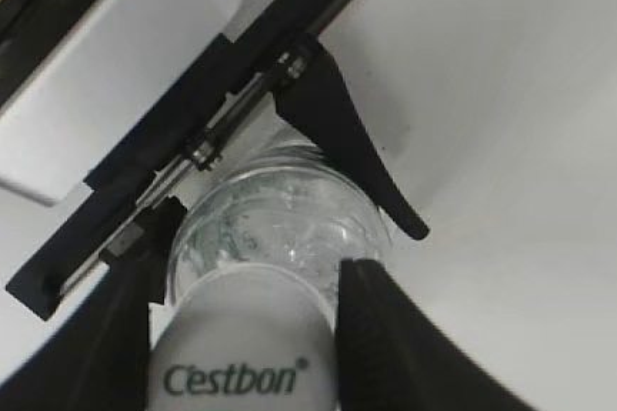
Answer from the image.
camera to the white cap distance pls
4.5 inches.
